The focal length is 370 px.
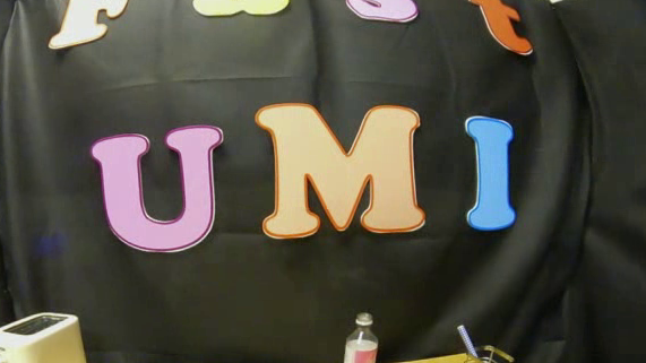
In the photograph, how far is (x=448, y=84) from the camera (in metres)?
0.79

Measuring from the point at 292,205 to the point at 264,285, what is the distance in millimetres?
197

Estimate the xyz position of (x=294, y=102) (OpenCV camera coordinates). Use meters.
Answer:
(-0.050, -0.187, 0.741)

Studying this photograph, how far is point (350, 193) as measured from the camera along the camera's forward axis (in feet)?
2.41

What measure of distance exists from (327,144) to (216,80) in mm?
276

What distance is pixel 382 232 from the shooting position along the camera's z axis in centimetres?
74.4

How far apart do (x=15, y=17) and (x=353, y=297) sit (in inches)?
50.63

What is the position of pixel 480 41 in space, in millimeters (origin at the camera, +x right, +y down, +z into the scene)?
(428, -427, 815)

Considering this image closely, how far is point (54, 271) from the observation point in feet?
2.15

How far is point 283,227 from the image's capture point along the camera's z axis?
0.72 metres

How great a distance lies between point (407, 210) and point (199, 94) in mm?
510

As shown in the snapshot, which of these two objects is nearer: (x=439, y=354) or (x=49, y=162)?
(x=49, y=162)

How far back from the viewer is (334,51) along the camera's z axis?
0.77m

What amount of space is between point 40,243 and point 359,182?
753mm

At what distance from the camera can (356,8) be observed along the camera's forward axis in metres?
0.78

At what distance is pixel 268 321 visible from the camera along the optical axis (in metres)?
0.70

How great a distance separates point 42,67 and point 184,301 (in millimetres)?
778

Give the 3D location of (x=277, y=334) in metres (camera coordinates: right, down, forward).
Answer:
(-0.086, 0.366, 0.704)

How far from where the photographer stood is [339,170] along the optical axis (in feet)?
2.42
